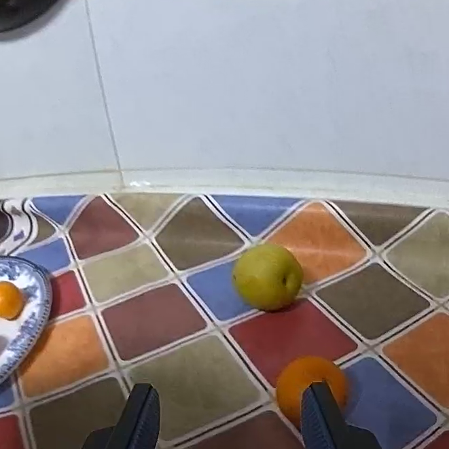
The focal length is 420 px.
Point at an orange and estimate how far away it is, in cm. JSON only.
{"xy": [301, 372], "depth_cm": 22.1}
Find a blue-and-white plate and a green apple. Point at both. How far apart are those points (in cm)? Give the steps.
Blue-and-white plate: at (11, 339), depth ≈ 30.0 cm
Green apple: at (267, 277), depth ≈ 28.7 cm
Offset across the image ≈ 20.5 cm
Depth offset = 30.0 − 28.7 = 1.3 cm
Straight-line distance = √(offset across the image² + depth offset²) = √(20.5² + 1.3²) = 20.5 cm
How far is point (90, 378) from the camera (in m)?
0.272
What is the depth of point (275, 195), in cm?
36.1
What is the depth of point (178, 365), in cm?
27.5
